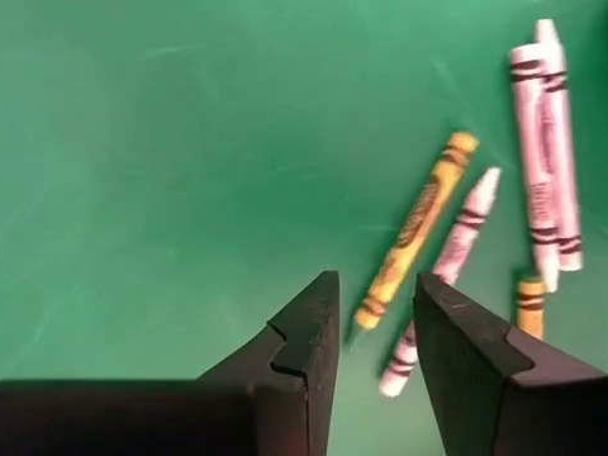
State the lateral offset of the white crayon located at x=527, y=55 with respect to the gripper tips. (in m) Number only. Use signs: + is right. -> +0.054
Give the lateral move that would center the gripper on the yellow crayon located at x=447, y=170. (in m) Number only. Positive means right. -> +0.027
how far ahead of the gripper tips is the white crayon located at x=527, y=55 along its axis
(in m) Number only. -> 0.060
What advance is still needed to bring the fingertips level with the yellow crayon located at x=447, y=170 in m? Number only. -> 0.050
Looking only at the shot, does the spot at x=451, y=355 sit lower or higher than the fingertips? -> lower
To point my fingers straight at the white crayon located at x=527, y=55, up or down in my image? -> up
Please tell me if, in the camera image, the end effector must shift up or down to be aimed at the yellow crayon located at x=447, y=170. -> up
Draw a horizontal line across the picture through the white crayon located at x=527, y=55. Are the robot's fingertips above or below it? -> below
